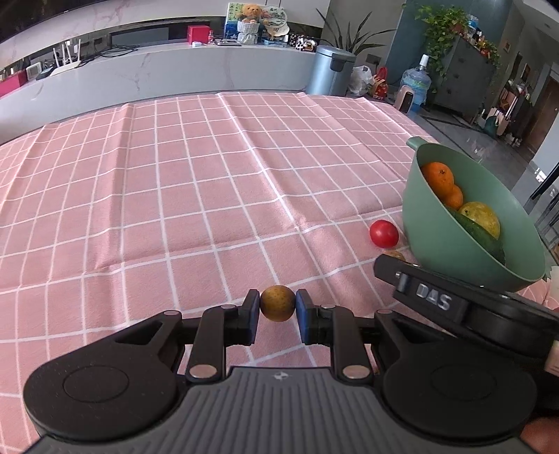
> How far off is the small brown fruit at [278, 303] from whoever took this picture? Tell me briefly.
It's about 13.8 cm away.
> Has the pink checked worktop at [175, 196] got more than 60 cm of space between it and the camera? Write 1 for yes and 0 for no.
0
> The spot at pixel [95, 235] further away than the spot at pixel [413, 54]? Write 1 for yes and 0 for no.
0
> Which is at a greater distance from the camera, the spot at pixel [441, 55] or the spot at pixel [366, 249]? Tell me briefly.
The spot at pixel [441, 55] is farther.
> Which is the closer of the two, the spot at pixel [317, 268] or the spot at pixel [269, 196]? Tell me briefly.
Pretty sure it's the spot at pixel [317, 268].
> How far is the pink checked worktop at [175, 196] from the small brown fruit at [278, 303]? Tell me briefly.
They're about 16.3 cm apart.
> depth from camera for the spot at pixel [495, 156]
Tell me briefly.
Around 197.7 cm.
